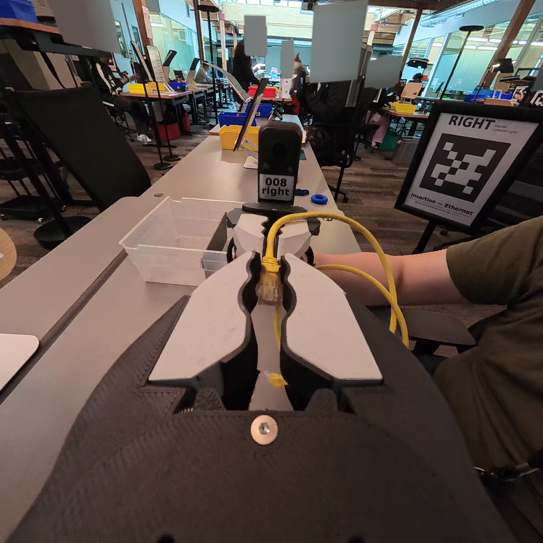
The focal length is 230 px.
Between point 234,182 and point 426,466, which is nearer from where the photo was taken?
point 426,466

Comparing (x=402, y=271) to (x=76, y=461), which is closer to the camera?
(x=76, y=461)

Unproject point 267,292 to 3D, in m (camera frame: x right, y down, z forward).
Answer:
(-0.002, 0.012, 0.128)

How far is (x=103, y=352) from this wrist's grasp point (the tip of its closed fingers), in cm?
35.9

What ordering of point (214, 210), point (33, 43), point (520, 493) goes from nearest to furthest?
1. point (520, 493)
2. point (214, 210)
3. point (33, 43)

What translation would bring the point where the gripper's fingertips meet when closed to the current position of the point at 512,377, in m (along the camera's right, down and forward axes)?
(0.326, 0.152, 0.163)

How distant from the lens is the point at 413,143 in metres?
3.58

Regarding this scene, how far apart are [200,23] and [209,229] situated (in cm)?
690.6

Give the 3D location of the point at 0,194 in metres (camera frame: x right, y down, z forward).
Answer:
(-2.693, -0.764, 2.268)

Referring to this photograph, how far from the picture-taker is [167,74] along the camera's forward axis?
374.1cm

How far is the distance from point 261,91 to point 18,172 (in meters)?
1.95

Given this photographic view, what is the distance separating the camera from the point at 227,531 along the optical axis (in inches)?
1.48

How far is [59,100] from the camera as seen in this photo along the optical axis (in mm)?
761

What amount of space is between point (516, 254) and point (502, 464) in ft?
0.89

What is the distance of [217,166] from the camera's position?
1185 millimetres

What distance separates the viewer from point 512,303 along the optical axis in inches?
12.89

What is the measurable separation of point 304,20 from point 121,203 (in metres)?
6.69

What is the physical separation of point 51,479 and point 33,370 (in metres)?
0.42

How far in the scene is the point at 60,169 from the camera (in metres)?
2.53

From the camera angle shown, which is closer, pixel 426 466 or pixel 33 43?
pixel 426 466

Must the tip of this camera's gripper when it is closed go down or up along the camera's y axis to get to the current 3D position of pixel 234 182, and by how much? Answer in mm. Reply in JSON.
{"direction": "up", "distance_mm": 387}

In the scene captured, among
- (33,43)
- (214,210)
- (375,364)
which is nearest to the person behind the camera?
(375,364)

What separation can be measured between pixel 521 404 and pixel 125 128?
5.49m

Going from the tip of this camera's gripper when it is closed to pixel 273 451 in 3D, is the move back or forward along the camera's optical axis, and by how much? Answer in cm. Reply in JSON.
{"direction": "back", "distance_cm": 9.7}

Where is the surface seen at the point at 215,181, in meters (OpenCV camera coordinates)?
(-0.251, -0.401, 1.013)

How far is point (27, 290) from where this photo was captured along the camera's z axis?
17.27 inches

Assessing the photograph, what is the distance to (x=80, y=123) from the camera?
2.698 ft
